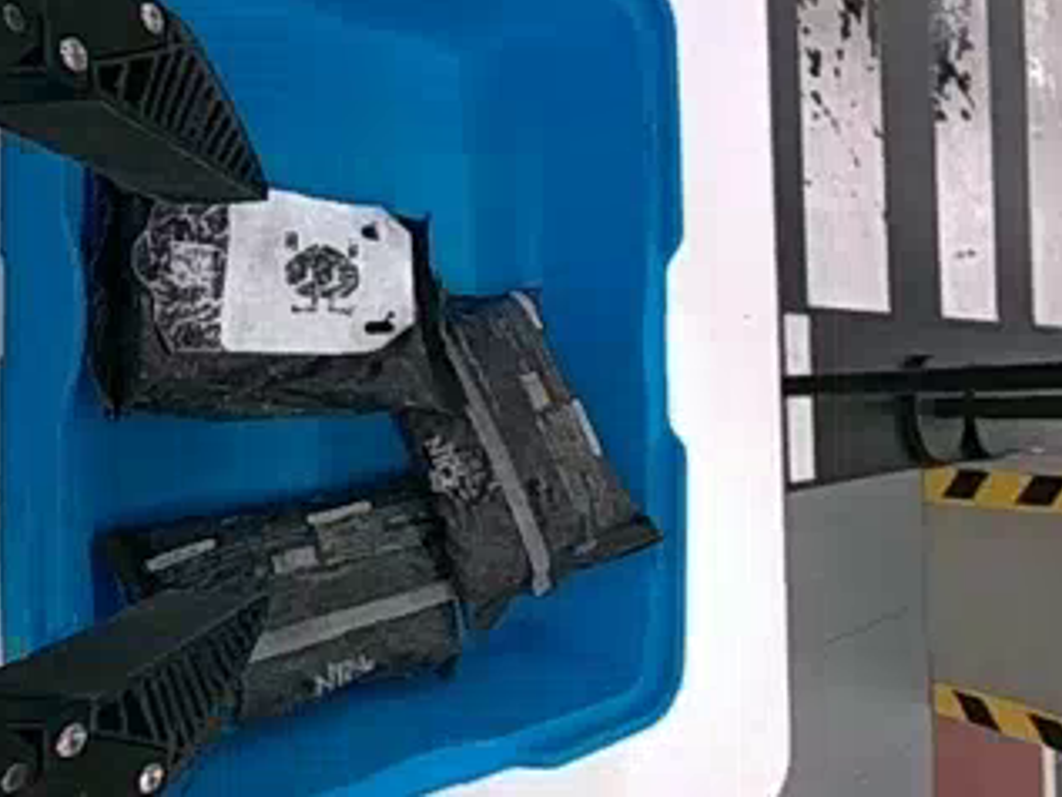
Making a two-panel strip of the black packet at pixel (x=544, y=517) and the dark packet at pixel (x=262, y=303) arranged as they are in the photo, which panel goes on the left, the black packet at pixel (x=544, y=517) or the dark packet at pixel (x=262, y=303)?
The dark packet
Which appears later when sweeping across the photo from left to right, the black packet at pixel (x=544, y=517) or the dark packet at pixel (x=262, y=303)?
The black packet
